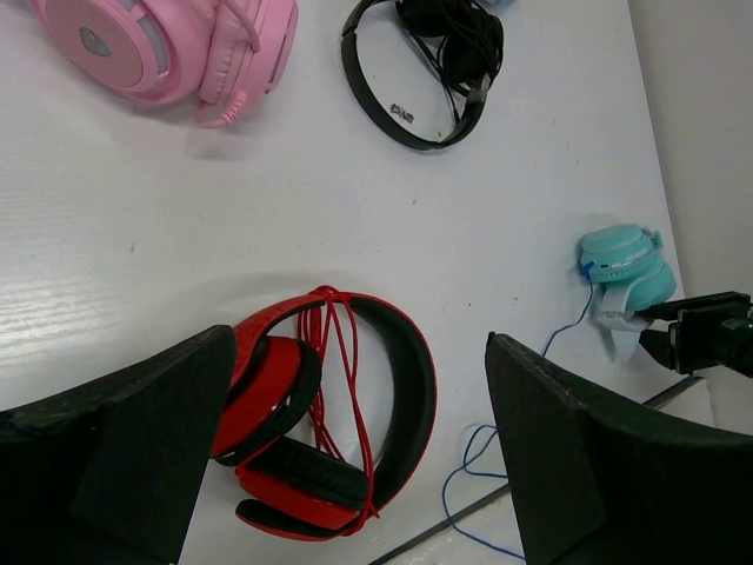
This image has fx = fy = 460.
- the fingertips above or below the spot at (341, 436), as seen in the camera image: above
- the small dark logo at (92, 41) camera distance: 25.1 cm
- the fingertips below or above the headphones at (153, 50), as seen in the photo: below
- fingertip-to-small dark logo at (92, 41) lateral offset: 15.2 cm left
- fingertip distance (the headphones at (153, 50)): 21.1 cm
